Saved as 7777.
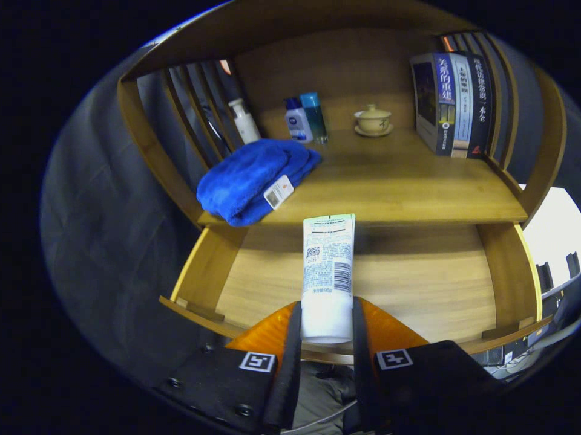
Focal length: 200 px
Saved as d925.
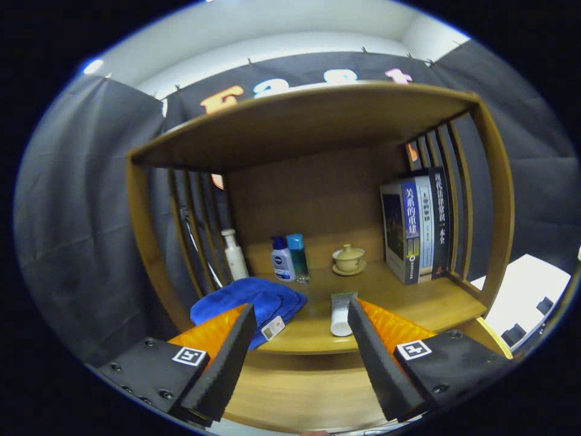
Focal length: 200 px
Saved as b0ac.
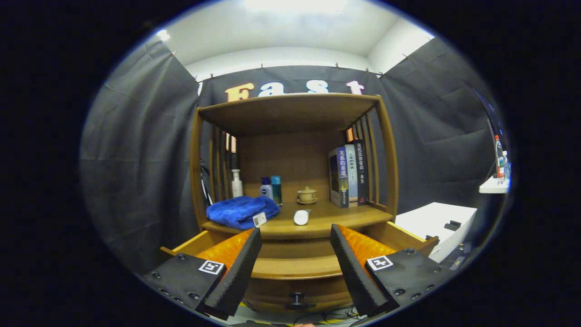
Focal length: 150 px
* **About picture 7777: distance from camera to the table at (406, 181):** 0.259 m.
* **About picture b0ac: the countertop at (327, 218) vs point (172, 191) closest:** The countertop at (327, 218).
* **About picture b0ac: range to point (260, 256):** 0.368 m.
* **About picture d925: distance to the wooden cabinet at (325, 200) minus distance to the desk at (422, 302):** 0.289 m.
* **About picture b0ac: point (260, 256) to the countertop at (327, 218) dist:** 0.246 m.
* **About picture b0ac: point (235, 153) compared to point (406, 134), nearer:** Point (235, 153).
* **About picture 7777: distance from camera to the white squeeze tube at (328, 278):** 0.133 m.
